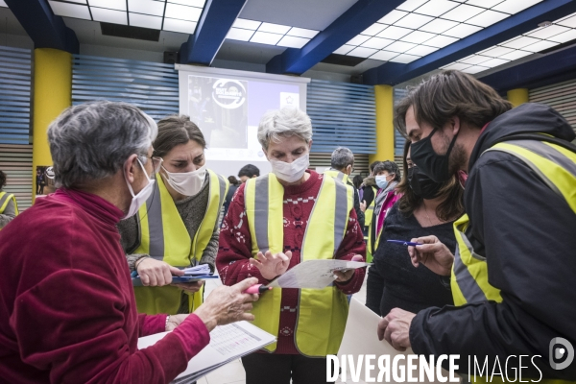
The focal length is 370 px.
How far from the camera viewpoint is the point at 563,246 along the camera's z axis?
0.69m

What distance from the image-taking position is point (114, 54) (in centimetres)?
747

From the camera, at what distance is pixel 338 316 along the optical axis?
1.52m

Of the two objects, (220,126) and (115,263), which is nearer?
(115,263)

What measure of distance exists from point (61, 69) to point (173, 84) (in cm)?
187

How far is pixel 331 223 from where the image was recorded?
1.52 metres

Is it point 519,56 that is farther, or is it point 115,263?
point 519,56

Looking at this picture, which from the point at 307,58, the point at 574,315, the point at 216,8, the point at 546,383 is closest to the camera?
the point at 574,315

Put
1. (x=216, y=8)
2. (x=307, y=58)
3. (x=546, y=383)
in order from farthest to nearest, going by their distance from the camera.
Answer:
1. (x=307, y=58)
2. (x=216, y=8)
3. (x=546, y=383)

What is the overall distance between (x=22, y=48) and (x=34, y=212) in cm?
737

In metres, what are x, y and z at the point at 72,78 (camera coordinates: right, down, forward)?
(-3.85, -2.03, 6.64)

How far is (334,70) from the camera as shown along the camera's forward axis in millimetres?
9266

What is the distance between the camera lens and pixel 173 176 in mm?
1635

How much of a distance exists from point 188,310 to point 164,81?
6430 millimetres

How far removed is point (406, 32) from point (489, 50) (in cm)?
234

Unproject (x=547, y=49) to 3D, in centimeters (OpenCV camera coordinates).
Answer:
(560, -307, 800)

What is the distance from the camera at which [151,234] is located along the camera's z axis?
1.56 m

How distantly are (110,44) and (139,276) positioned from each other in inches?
294

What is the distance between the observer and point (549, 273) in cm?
68

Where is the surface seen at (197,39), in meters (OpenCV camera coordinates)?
(-1.49, -2.50, 6.11)

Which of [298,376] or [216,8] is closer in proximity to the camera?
[298,376]

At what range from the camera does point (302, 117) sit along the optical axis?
156 centimetres

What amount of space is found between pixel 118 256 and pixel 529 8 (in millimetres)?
7316
